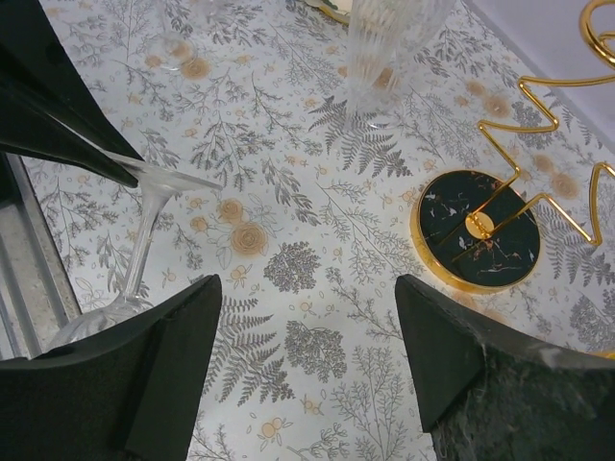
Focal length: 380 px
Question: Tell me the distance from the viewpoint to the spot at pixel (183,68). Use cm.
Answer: Roughly 50.5 centimeters from the viewpoint.

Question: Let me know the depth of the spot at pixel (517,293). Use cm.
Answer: Somewhere near 43.4 centimeters.

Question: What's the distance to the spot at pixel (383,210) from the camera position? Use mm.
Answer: It's roughly 456 millimeters from the lens.

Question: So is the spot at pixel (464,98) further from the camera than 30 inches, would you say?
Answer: no

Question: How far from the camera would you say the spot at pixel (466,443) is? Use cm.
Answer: Somewhere near 8.5 centimeters.

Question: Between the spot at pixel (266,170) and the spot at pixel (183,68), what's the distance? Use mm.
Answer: Somewhere around 194 millimeters.

